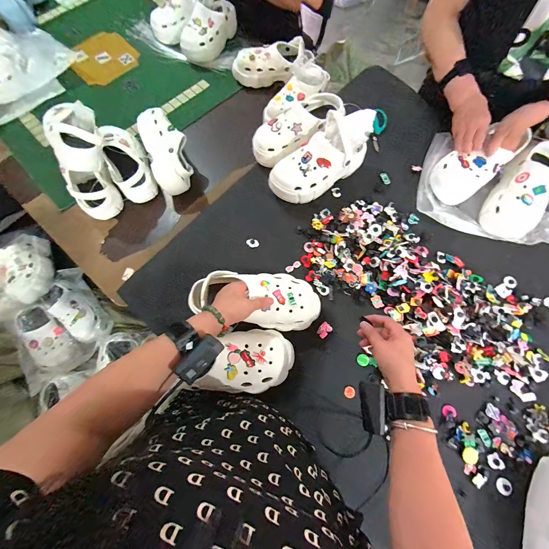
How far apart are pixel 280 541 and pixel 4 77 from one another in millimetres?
1257

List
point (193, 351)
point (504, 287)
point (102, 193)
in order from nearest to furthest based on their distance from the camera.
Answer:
point (193, 351)
point (504, 287)
point (102, 193)

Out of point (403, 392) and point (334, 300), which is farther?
point (334, 300)

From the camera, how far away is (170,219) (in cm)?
76.4

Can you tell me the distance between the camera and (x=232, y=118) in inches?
37.88

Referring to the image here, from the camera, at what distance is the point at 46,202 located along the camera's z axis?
0.725 meters

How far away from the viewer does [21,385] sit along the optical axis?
0.774m

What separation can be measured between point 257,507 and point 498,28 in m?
0.916

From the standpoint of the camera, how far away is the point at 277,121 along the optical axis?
62.9cm

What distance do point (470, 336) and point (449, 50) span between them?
63.2 cm

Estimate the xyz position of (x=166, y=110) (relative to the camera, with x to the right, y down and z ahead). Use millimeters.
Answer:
(-355, -540, 849)

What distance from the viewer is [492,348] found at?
0.543 metres

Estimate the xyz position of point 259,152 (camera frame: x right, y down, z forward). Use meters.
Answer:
(-0.037, -0.298, 0.632)

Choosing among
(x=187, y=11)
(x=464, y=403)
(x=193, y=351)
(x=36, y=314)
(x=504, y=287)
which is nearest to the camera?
(x=193, y=351)

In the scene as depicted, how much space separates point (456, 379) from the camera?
0.541 m

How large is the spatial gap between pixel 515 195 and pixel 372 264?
0.346 metres

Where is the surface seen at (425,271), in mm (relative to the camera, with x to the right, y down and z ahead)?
(335, -6, 571)

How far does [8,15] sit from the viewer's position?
85.9 centimetres

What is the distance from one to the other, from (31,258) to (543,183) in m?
1.373

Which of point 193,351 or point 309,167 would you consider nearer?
point 193,351

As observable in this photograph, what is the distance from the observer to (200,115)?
2.937 ft

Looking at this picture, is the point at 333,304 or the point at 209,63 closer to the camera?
the point at 333,304

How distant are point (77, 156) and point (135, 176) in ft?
0.419
